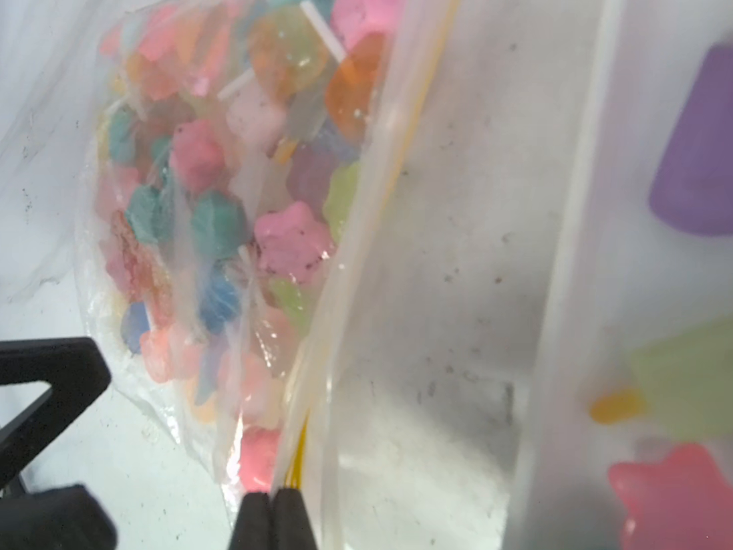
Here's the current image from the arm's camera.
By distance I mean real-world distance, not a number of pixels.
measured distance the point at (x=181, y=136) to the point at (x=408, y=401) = 4.3 inches.
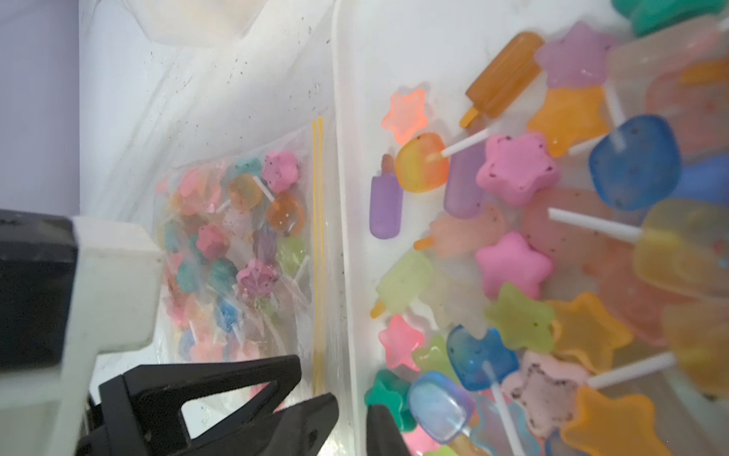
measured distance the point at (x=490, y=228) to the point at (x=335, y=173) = 3.4 inches.
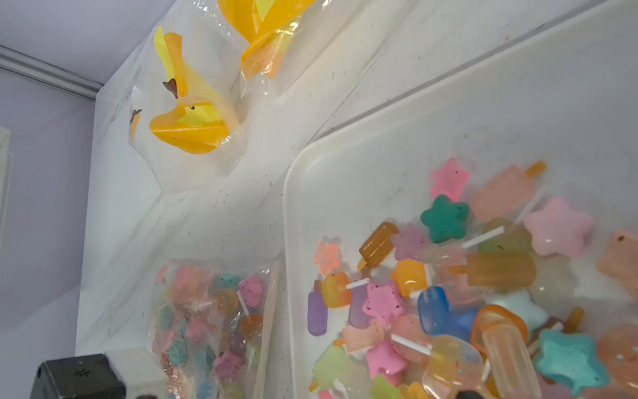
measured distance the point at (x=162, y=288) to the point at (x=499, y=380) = 13.3 inches.
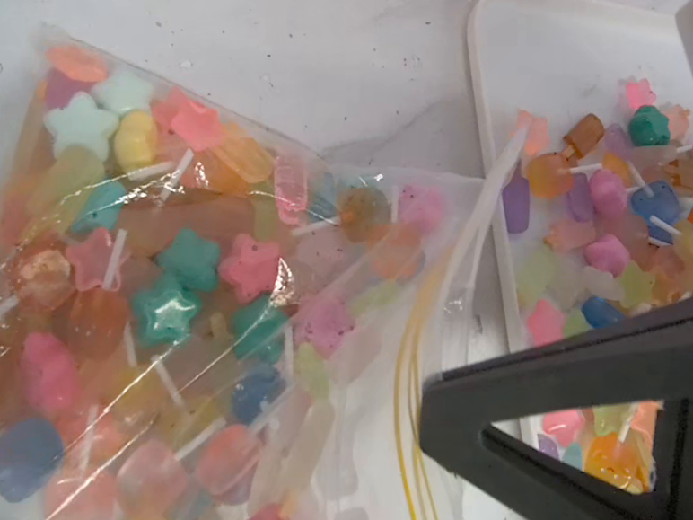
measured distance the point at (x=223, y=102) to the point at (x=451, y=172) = 4.4 inches.
